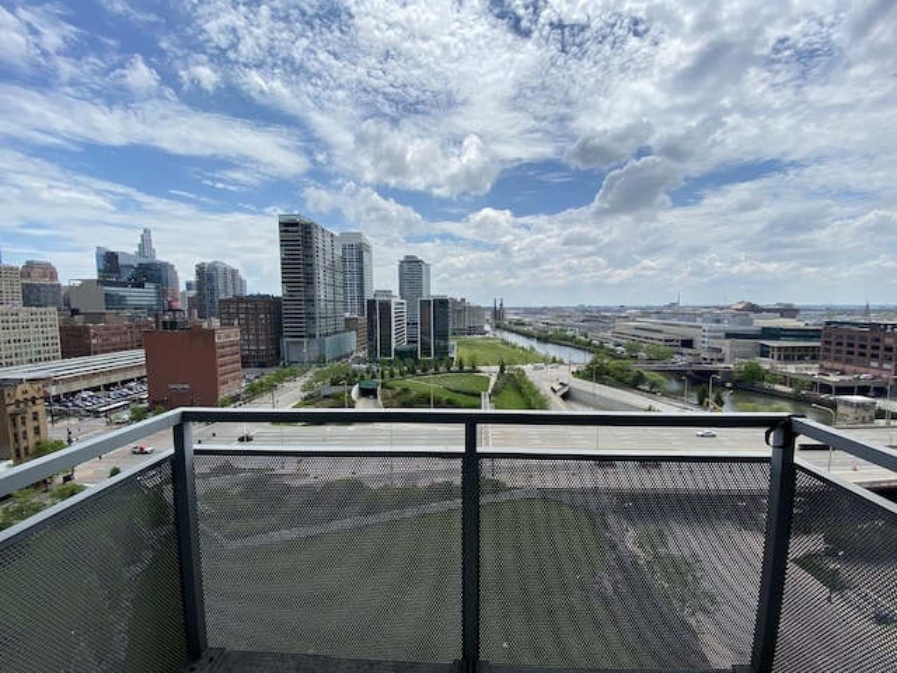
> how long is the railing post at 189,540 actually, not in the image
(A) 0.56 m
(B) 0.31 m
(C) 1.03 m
C
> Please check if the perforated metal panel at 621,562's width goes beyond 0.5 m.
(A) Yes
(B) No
A
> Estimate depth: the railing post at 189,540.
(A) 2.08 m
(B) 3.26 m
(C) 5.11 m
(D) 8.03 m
A
